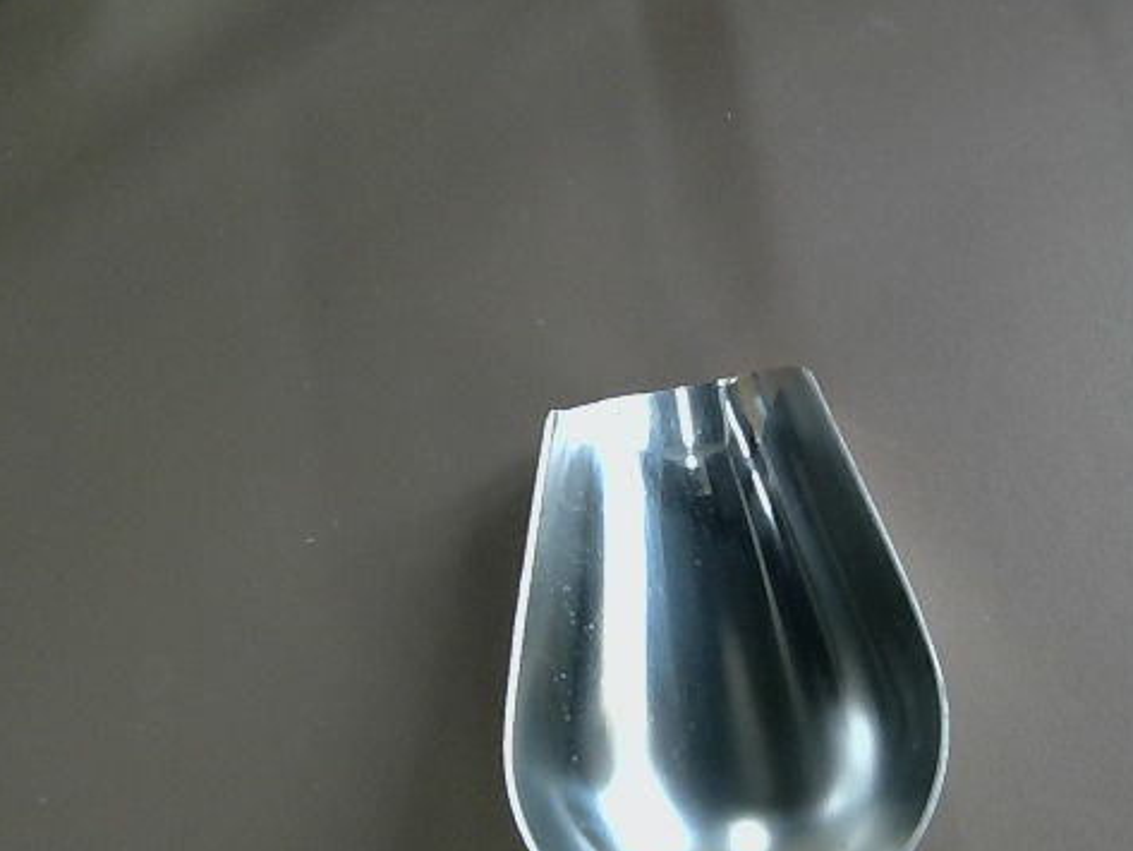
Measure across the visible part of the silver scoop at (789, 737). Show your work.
Actual size ≈ 9.4 cm
Edges: (506, 737), (944, 737)
Size in the image = 944 − 506 = 438 px
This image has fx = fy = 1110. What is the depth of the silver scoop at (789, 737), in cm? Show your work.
Depth = focal length × actual size / size in the image = 1110 × 9.4 / 438 = 23.8 cm
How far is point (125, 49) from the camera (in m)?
0.360
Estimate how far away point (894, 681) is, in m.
0.246
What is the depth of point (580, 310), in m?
0.315
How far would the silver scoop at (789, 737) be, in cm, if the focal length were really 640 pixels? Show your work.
Depth = focal length × actual size / size in the image = 640 × 9.4 / 438 = 13.7 cm
